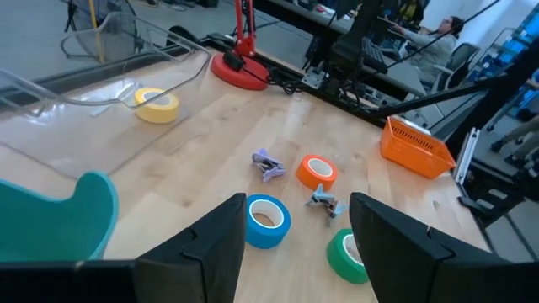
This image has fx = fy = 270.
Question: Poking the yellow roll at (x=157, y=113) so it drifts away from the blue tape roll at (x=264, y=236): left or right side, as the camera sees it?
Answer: right

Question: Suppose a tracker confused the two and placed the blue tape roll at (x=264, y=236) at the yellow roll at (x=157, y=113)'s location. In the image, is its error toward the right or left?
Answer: left

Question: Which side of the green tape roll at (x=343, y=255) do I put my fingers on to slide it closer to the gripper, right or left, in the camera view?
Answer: right

